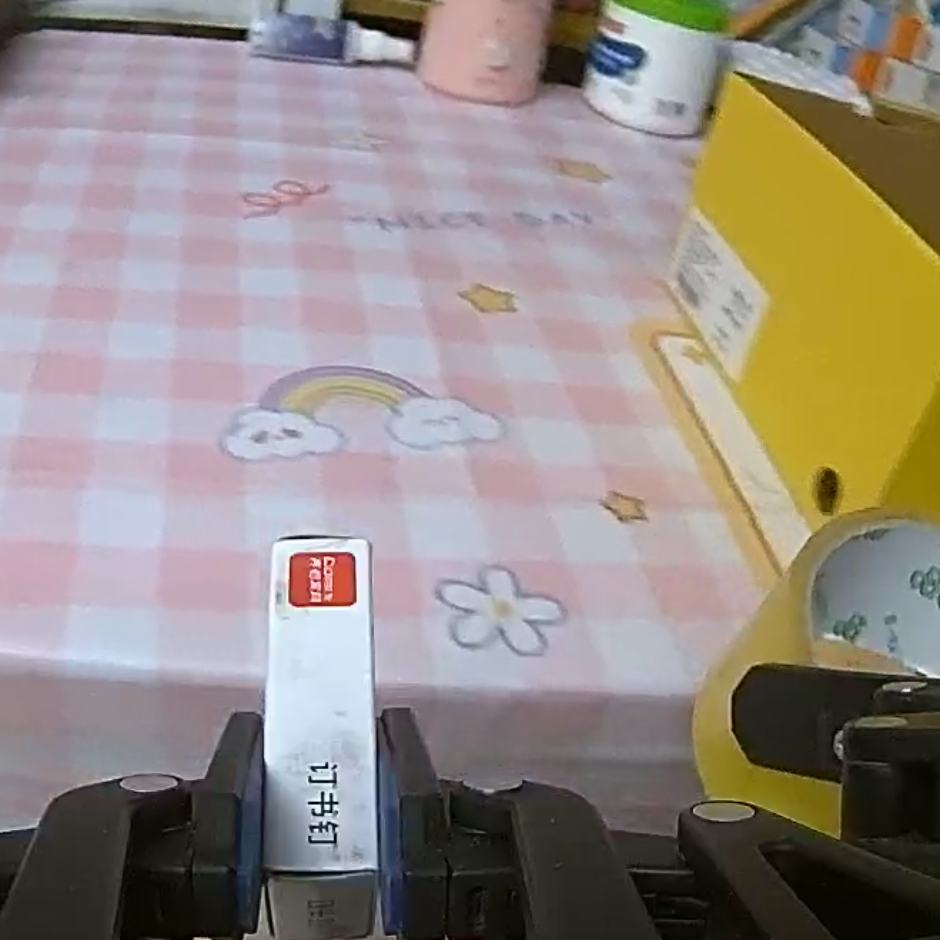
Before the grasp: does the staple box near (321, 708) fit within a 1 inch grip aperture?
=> yes
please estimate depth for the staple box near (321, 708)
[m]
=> 0.133 metres
